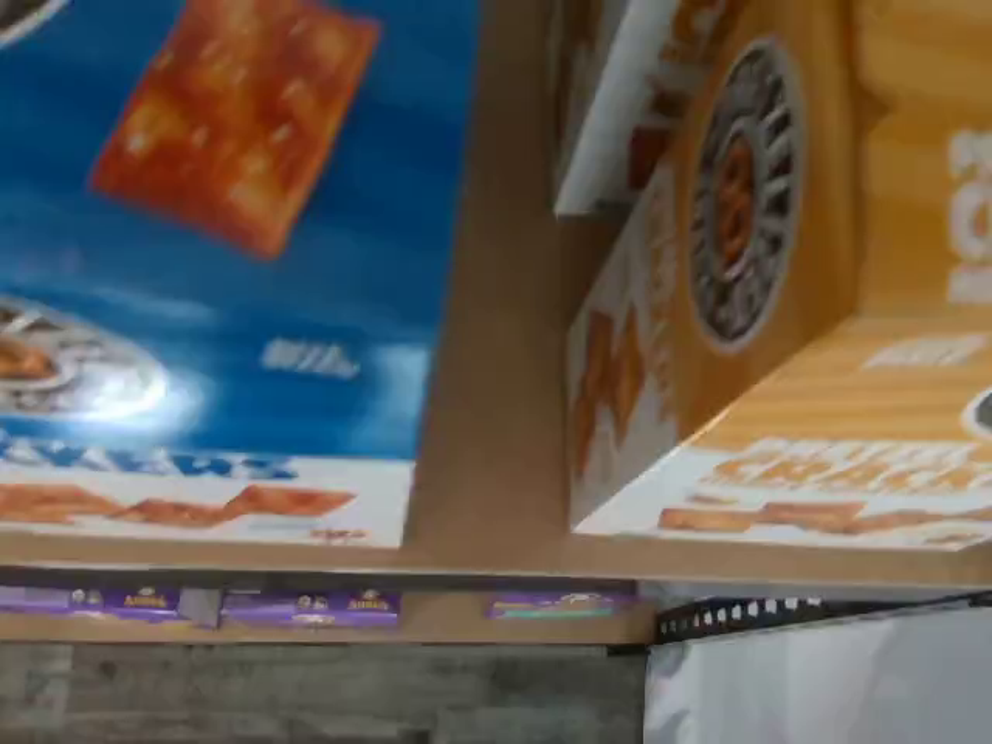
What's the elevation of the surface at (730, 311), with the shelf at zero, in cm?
Relative to the shelf, the height of the surface at (730, 311) is 16.8 centimeters.
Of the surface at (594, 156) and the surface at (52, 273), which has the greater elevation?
The one that's higher is the surface at (52, 273).
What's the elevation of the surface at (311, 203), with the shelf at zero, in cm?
The surface at (311, 203) is 21.6 centimeters above the shelf.
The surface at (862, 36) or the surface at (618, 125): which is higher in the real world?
Of the surface at (862, 36) and the surface at (618, 125), the surface at (862, 36) is higher.
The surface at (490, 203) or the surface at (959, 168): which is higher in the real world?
The one that's higher is the surface at (959, 168).
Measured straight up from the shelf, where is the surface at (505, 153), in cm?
The surface at (505, 153) is 0.0 centimeters above the shelf.
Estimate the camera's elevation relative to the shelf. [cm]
The lens's height over the shelf is 32.6 centimeters.
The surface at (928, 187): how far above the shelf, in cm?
Measured up from the shelf, the surface at (928, 187) is at 21.7 centimeters.
